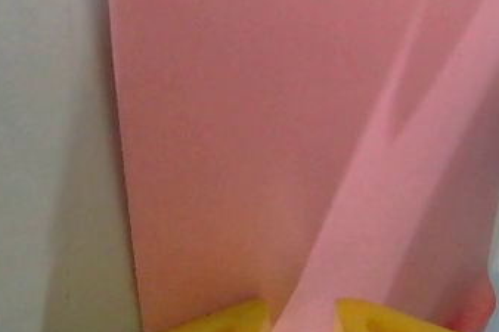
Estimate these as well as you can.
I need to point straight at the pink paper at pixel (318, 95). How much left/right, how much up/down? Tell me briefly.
Correction is 3 millimeters right and 37 millimeters up.
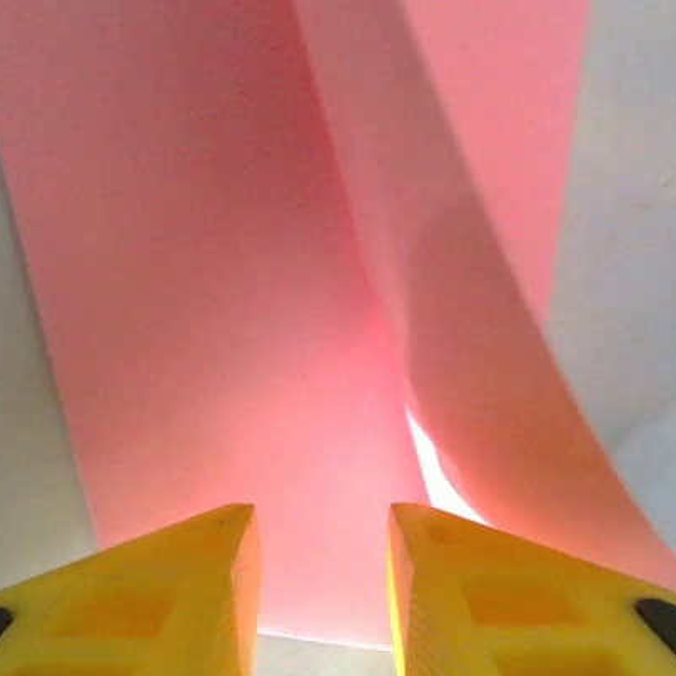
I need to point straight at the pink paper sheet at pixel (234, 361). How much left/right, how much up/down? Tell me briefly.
Correction is 13 millimeters left and 20 millimeters up.
